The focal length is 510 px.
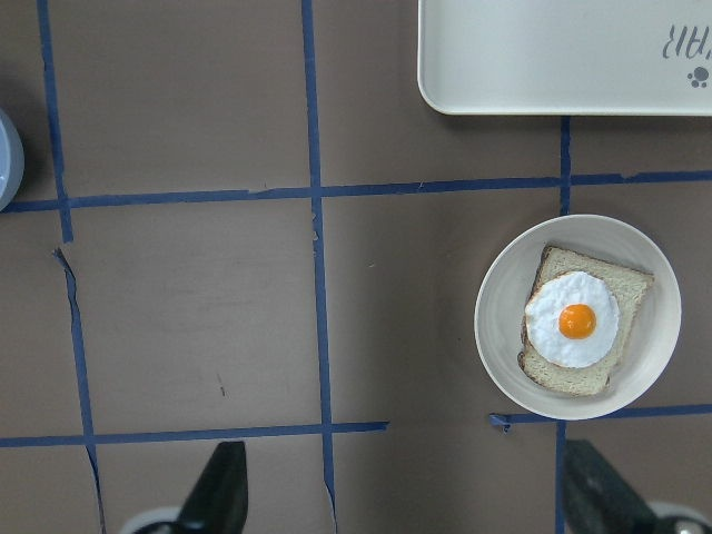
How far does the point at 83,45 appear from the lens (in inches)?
18.72

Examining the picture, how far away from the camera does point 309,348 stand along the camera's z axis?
0.516 metres

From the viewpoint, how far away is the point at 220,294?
0.508 meters

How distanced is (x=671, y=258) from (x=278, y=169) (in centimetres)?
39.7

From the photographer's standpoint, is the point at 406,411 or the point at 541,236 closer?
the point at 541,236

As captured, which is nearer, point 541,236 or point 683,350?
point 541,236

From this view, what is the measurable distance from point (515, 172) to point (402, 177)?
0.110 m

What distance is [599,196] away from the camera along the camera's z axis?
501mm

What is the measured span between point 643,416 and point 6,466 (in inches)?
26.00

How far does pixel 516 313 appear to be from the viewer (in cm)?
50.9

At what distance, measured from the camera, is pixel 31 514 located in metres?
0.535

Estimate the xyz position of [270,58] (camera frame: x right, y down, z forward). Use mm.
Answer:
(-84, -194, 480)

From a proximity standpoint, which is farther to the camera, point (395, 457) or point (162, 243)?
point (395, 457)

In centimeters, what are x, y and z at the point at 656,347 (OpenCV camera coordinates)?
(28.9, 8.0, 50.1)

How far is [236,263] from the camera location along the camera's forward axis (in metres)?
0.504

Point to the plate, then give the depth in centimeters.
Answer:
(495, 324), 50.7 centimeters

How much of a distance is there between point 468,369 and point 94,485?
0.405 m

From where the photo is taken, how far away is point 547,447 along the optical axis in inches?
21.01
